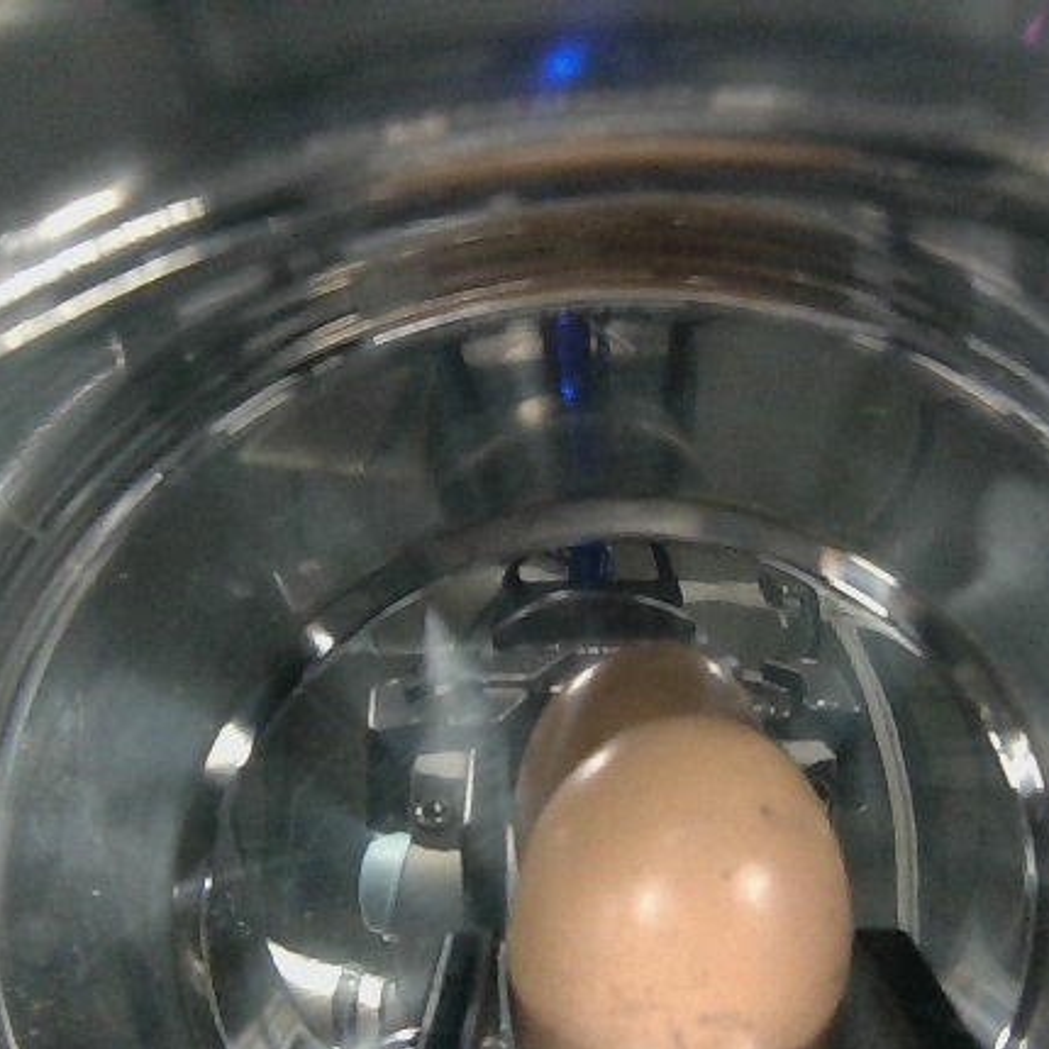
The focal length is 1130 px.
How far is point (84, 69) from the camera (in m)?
0.130
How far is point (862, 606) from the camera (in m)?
0.193
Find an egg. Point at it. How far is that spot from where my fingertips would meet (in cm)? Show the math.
Where the fingertips would meet: pixel (674, 994), depth: about 16.0 cm
Egg: pixel (681, 916), depth: about 11.7 cm
Ahead = object depth - fingertip depth = 11.7 - 16.0 = -4.3 cm
Right of the fingertips: about -0.2 cm
Down from the fingertips: about -2.4 cm
Total distance = sqrt(ahead^2 + right^2 + down^2) = sqrt((-4.3)^2 + (-0.2)^2 + (-2.4)^2) = 4.9 cm
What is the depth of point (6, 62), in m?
0.126
